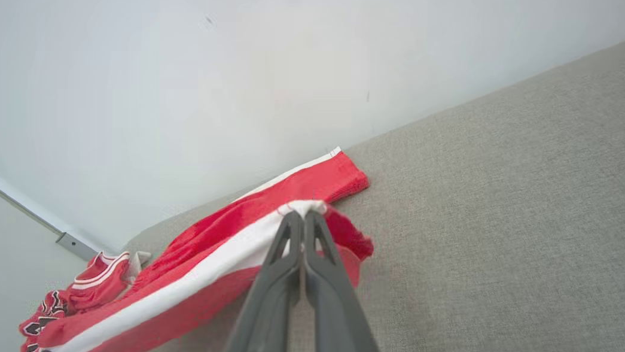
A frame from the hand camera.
<question>What's the camera depth reading for the surface at (502,64)? No need to be exact.</question>
<answer>19 inches</answer>
<question>From the camera, how far is the surface at (399,70)? No need to be exact.</question>
<answer>20 inches</answer>
<question>How much extra depth does the surface at (555,58) have over the surface at (453,293)? No need to be exact.</question>
<answer>10 inches</answer>
<question>Let me know whether the surface at (522,273) is farther from the camera than 5 inches.</question>
<answer>yep</answer>
